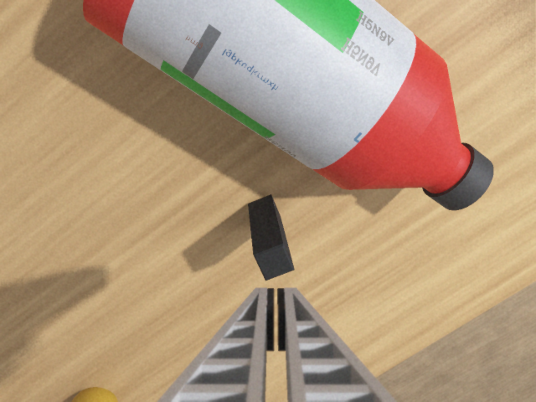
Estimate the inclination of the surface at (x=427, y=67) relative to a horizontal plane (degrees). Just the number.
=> 46
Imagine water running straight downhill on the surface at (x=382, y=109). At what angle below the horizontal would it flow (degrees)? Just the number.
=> 3
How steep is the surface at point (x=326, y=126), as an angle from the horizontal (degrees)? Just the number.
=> 22
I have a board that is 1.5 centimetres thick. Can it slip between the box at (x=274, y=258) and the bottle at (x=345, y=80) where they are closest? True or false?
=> True
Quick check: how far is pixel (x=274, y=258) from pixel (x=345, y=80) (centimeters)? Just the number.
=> 8.1
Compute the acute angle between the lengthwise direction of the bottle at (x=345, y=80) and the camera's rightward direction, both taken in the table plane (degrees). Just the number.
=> 35
